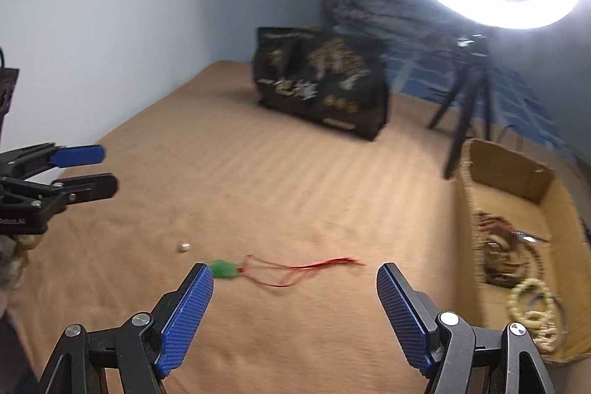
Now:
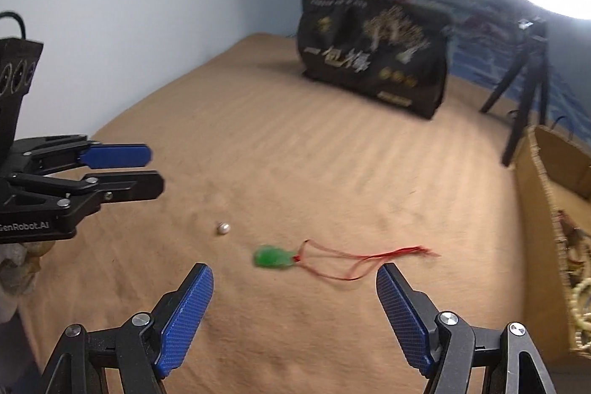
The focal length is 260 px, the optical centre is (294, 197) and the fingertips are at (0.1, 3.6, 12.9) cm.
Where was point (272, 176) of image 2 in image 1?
[224, 201]
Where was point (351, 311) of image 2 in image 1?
[285, 312]
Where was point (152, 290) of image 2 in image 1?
[128, 300]
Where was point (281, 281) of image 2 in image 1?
[229, 289]
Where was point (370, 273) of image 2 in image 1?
[301, 281]
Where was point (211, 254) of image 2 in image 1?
[175, 268]
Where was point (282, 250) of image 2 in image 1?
[230, 263]
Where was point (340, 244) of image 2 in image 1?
[277, 257]
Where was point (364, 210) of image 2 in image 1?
[301, 228]
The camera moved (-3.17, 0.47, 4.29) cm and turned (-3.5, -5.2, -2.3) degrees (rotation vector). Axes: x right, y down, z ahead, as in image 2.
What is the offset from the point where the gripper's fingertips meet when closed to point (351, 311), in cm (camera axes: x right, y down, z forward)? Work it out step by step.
Same point in image 1: (285, 312)
Lens distortion: too large to triangulate
Depth ~ 16.5 cm
Right of the camera ~ 3.9 cm
Down from the camera ~ 8.0 cm
Offset = (right, down, depth) - fingertips = (3.9, 8.0, 16.5) - (0.1, 3.6, 12.9) = (3.8, 4.4, 3.6) cm
If I closed now, would that point be between the fingertips? no
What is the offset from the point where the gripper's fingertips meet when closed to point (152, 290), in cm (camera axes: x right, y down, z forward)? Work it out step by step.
Same point in image 1: (128, 300)
Lens distortion: too large to triangulate
Depth ~ 18.5 cm
Right of the camera ~ -12.0 cm
Down from the camera ~ 7.9 cm
Offset = (right, down, depth) - fingertips = (-12.0, 7.9, 18.5) - (0.1, 3.6, 12.9) = (-12.1, 4.3, 5.6) cm
If I closed now, would that point be between the fingertips? no
